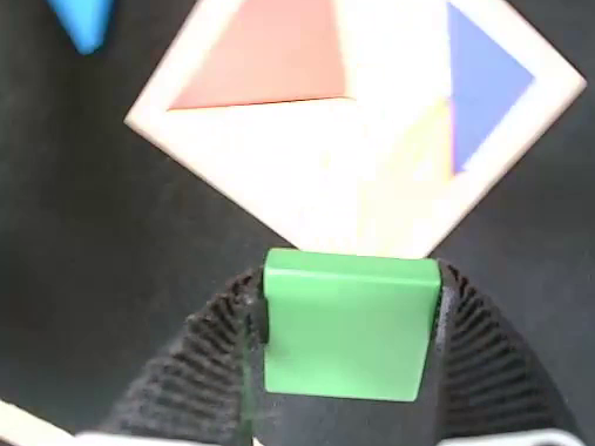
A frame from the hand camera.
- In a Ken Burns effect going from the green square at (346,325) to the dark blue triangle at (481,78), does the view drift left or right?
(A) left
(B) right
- (B) right
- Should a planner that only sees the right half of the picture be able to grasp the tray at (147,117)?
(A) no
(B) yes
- (A) no
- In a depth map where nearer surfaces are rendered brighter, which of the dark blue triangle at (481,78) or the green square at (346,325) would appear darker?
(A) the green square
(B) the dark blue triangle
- (B) the dark blue triangle
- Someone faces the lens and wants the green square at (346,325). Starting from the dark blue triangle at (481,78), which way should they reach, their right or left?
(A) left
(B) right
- (B) right
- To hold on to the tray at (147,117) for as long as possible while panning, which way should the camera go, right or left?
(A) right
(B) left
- (B) left
